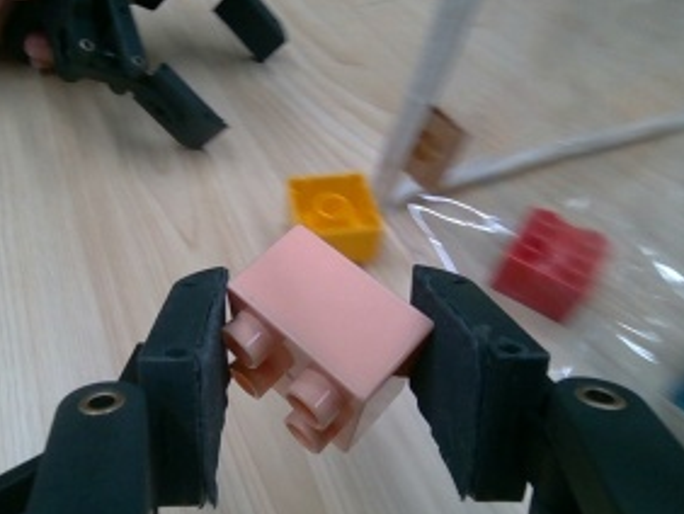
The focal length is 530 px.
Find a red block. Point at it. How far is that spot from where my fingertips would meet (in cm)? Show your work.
Where the fingertips would meet: at (317, 302), depth ≈ 11.2 cm
Red block: at (549, 267), depth ≈ 18.8 cm
Forward = object depth − fingertip depth = 18.8 − 11.2 = 7.6 cm
Right of the fingertips ≈ 8.9 cm
Down from the fingertips ≈ -0.8 cm
Distance = √(forward² + right² + down²) = √(7.6² + 8.9² + (-0.8)²) = 11.7 cm
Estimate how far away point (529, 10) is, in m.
0.35
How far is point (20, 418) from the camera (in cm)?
17.1
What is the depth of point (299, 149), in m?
0.26
